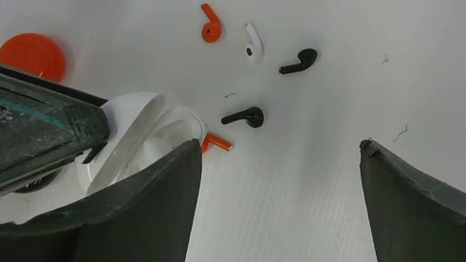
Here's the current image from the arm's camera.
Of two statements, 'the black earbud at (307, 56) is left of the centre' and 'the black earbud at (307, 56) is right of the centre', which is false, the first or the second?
The first.
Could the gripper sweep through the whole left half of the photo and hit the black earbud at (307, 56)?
No.
